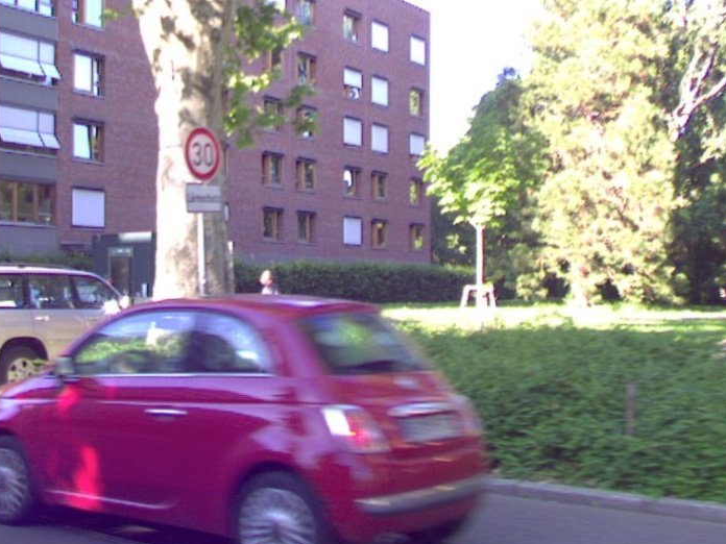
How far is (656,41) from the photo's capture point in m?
42.9

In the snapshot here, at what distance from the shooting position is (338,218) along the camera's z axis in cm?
6376

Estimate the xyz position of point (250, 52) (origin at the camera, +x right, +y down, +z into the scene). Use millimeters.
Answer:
(-1585, -2988, 14440)

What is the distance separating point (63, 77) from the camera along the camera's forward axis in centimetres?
4500

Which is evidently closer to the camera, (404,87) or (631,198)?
(631,198)

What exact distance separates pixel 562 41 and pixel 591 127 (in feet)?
11.7

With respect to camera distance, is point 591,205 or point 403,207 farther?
point 403,207

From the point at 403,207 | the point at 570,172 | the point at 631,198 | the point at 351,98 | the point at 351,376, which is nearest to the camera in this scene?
the point at 351,376

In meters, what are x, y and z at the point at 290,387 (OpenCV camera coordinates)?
(-0.37, 0.57, 5.26)

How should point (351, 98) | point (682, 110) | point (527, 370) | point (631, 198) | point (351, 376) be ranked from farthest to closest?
point (351, 98) → point (682, 110) → point (631, 198) → point (527, 370) → point (351, 376)

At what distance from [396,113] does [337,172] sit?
8.56 meters

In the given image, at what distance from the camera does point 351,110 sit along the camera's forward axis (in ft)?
214

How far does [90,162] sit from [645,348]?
130 feet

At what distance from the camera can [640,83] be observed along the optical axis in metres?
41.3

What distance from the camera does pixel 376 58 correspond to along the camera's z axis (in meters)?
68.0

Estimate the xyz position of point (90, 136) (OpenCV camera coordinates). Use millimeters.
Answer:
(-12440, -6034, 46410)

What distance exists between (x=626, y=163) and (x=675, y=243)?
24.8 ft

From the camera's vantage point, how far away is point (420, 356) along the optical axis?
5152 millimetres

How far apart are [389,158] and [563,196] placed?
1142 inches

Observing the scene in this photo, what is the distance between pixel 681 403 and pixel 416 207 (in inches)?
2508

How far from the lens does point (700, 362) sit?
405 inches

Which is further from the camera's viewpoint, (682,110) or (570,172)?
(682,110)

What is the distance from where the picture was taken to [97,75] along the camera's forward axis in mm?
47132
